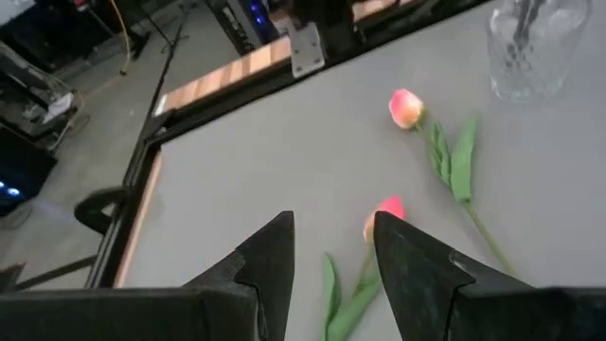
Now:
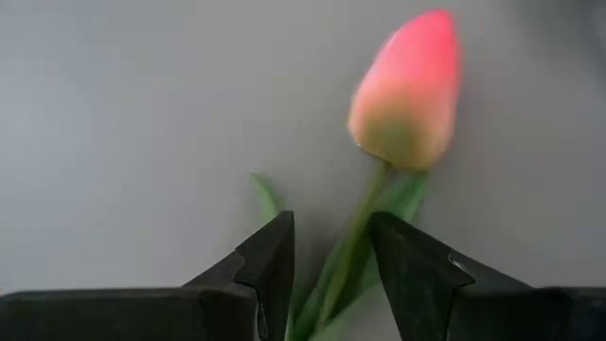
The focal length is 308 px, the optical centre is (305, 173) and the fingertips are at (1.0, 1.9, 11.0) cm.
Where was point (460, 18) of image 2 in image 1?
[403, 198]
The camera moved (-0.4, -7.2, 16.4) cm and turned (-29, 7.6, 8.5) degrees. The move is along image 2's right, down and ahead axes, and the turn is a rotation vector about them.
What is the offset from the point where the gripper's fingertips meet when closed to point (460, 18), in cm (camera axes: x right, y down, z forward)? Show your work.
Match in image 1: (403, 198)
Lens distortion: small
Without the rotation = (403, 198) rotated by (29, -7.6, -8.5) degrees = (357, 22)
Parallax in x = 357 - 460 = -103 px
Pixels from centre = 357 - 305 = 52 px
Depth = (focal length · move right - pixels from centre · move ahead) / parallax = (308 · (-0.4) - 52 · 16.4) / (-103) = (-123.2 - 852.8) / (-103) = -976 / (-103) = 9.5 cm
Right of the camera = (x - centre x) · depth / focal length = (460 - 305) · 9.5 / 308 = 4.8 cm
Down from the camera = (y - centre y) · depth / focal length = (18 - 173) · 9.5 / 308 = -4.8 cm
From the fingertips = (right, down, depth) - fingertips = (4.8, -4.8, 9.5) - (1.0, 1.9, 11.0) = (3.8, -6.7, -1.5) cm
Would the fingertips close on that exact spot? no
